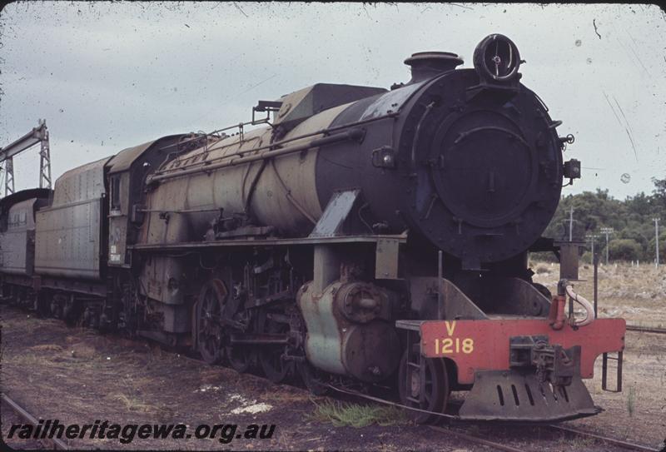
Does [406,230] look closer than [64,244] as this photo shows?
Yes

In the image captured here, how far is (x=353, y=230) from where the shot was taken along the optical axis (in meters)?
8.40

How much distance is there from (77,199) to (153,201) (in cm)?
404

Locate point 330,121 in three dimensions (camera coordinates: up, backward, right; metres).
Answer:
(1.28, -9.61, -0.03)

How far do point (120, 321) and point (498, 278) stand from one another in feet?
30.0

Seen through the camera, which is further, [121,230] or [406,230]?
[121,230]

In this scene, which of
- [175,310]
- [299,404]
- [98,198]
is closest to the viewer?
[299,404]

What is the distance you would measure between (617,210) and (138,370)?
55622 millimetres

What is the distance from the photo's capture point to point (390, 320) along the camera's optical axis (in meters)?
8.30

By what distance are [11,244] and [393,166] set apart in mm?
18808

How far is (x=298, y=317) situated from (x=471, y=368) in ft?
9.02

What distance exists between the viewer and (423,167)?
7973 millimetres

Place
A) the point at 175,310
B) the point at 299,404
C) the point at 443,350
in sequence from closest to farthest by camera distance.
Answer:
the point at 443,350
the point at 299,404
the point at 175,310

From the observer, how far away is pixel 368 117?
8594mm

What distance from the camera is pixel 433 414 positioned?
7.48 m

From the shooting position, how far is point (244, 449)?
22.9ft

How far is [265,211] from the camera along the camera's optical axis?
417 inches

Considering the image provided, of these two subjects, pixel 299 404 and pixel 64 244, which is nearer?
pixel 299 404

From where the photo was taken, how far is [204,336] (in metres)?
12.5

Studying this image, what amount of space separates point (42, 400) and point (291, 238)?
11.6 feet

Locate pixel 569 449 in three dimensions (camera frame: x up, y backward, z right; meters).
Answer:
(-1.96, -6.90, 2.06)

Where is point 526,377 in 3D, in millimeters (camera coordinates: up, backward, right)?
(-1418, -7398, 1812)

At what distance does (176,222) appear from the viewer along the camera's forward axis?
43.0ft
